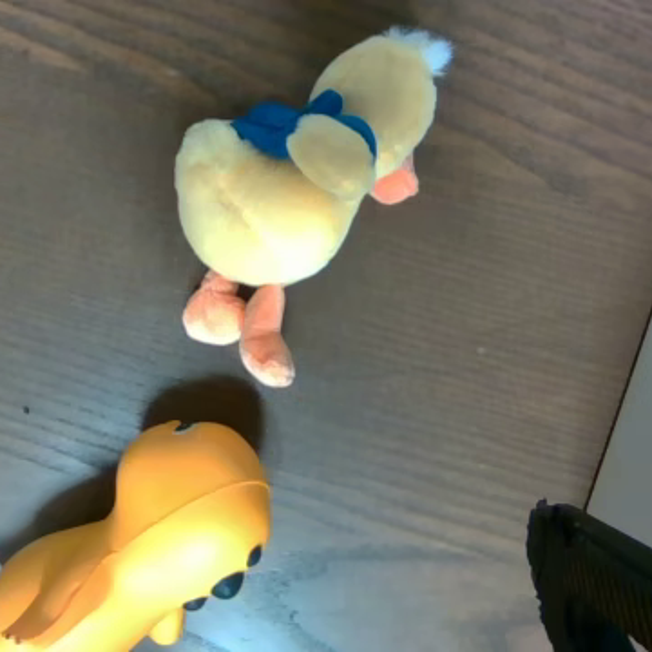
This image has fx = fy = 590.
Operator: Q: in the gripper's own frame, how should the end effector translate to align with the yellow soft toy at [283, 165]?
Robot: 0.5 inches to the right and 1.3 inches up
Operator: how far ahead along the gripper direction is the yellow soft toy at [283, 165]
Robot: 5.5 inches
